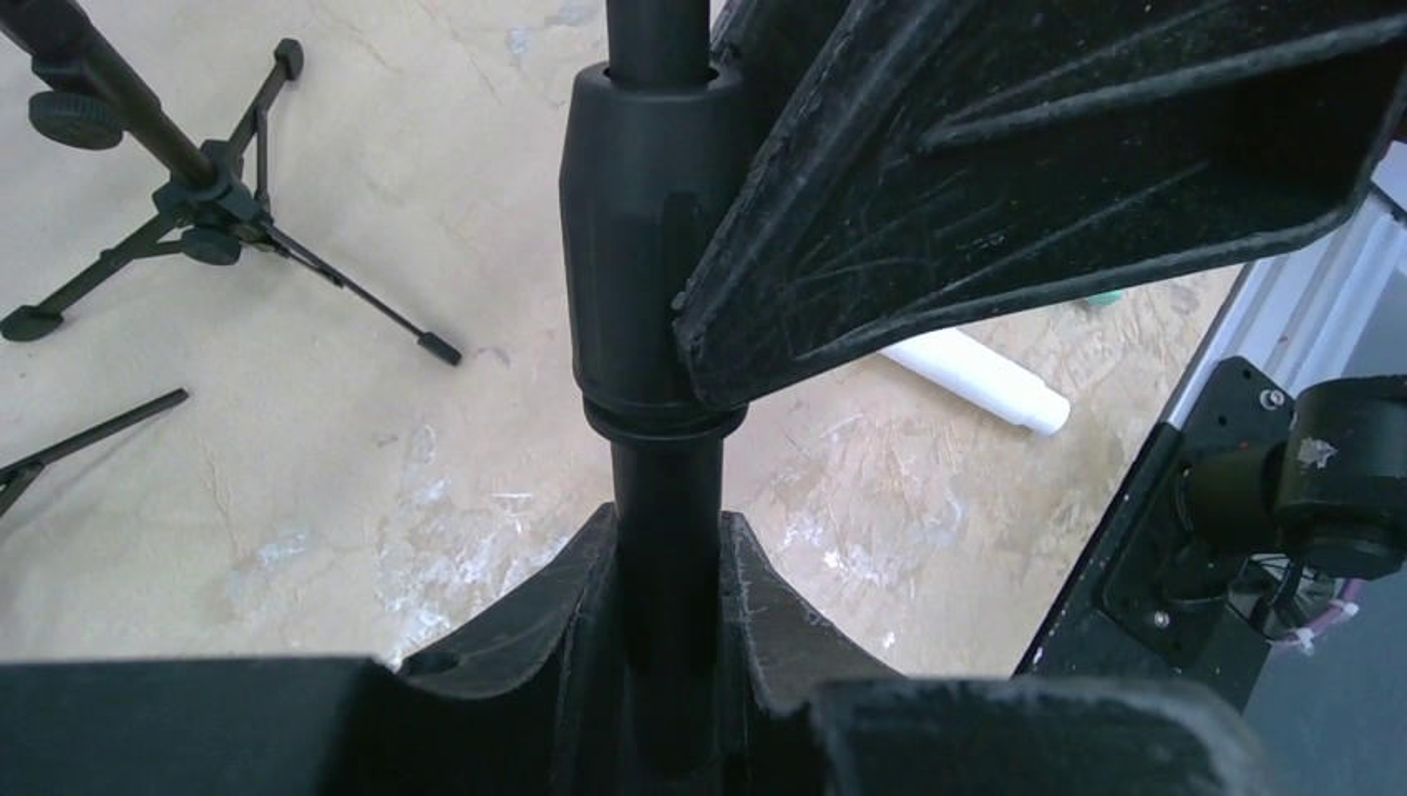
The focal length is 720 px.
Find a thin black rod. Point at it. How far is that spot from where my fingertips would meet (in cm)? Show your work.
Where the fingertips would meet: pixel (676, 521), depth ≈ 14.8 cm
Thin black rod: pixel (647, 37), depth ≈ 7.1 cm
Forward = object depth - fingertip depth = 7.1 - 14.8 = -7.7 cm
Right of the fingertips ≈ 0.1 cm
Down from the fingertips ≈ -6.1 cm
Total distance = sqrt(forward^2 + right^2 + down^2) = sqrt((-7.7)^2 + 0.1^2 + (-6.1)^2) = 9.8 cm
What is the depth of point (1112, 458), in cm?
44.2
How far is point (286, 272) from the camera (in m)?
0.366
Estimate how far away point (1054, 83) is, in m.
0.072
